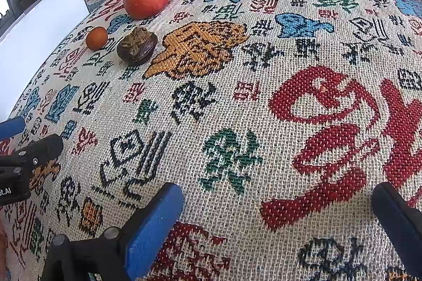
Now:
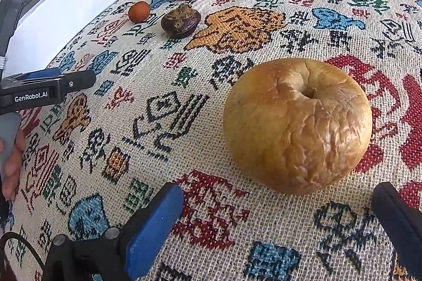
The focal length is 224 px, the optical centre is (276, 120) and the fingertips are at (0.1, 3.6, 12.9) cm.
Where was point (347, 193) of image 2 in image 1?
[331, 227]
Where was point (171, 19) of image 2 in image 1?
[126, 46]
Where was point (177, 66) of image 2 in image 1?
[136, 99]
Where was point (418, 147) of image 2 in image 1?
[403, 162]
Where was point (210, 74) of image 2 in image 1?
[170, 106]
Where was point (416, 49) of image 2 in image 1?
[391, 49]
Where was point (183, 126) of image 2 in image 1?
[149, 170]
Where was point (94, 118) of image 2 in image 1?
[63, 165]
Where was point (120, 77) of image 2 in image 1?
[82, 116]
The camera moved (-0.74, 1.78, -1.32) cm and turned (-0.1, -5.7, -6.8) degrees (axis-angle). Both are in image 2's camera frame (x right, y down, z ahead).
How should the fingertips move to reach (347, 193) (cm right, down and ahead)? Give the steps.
In image 1: (331, 227)
Lens distortion: too large to triangulate
Depth ≈ 11.1 cm
Right of the camera ≈ 3.8 cm
Down from the camera ≈ 3.9 cm
From the fingertips = (right, down, depth) - fingertips = (3.8, 3.9, 11.1) - (0.1, 3.6, 12.9) = (3.7, 0.3, -1.8) cm
Between the fingers? maybe
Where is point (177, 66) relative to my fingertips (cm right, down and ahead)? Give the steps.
In image 1: (136, 99)
Lens distortion: large, but it mostly cancels out here
Corrected for the turn = (136, 99) rotated by (0.1, 5.7, 6.8) degrees = (168, 85)
Shift in y = 85 - 66 = 19 px
Pixels from centre = 85 - 120 = -35 px
Depth = (focal length × move down - pixels from centre × move ahead) / shift = (224 × 1.78 - (-35) × (-1.32)) / 19 = (398.72 - 46.2) / 19 = 352.52 / 19 = 18.6 cm
Right of the camera ≈ -9.0 cm
Down from the camera ≈ -4.9 cm
From the fingertips = (right, down, depth) - fingertips = (-9.0, -4.9, 18.6) - (0.1, 3.6, 12.9) = (-9.1, -8.5, 5.7) cm
Between the fingers? no
